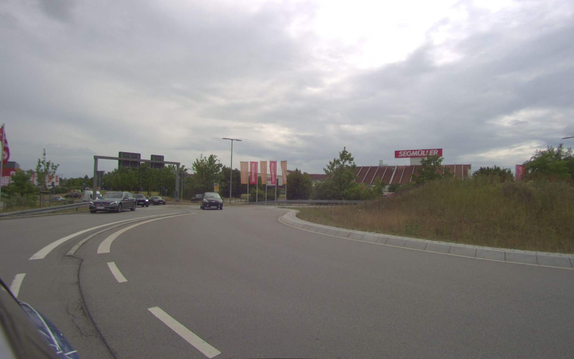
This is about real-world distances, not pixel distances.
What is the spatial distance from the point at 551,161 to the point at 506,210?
55.5 metres

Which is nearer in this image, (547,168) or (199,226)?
(199,226)

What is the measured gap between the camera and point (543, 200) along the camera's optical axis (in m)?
11.4

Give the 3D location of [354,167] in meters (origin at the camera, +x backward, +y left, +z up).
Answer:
(-50.54, -12.19, 1.78)

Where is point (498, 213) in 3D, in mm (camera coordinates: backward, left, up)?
(-10995, -7953, -1255)

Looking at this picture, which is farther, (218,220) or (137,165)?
(137,165)

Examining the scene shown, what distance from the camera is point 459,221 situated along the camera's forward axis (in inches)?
469

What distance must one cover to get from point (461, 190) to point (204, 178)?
2267 inches

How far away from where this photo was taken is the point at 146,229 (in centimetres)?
1149

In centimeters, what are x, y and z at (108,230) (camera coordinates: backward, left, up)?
(-1100, 640, -187)

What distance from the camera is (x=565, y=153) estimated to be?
5767cm

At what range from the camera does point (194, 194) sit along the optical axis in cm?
6553

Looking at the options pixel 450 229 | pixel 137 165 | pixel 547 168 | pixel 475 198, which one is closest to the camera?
pixel 450 229

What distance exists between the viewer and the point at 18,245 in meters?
8.00

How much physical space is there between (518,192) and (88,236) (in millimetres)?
17104

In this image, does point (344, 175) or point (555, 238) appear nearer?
point (555, 238)

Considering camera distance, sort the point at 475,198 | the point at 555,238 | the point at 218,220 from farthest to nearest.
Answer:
the point at 218,220
the point at 475,198
the point at 555,238

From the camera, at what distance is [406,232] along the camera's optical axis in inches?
403

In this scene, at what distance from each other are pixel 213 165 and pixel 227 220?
2043 inches

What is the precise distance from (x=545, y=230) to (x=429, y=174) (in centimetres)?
4413

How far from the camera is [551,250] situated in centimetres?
833

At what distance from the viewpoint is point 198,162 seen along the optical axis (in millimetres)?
64944

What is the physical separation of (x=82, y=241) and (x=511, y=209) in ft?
47.8
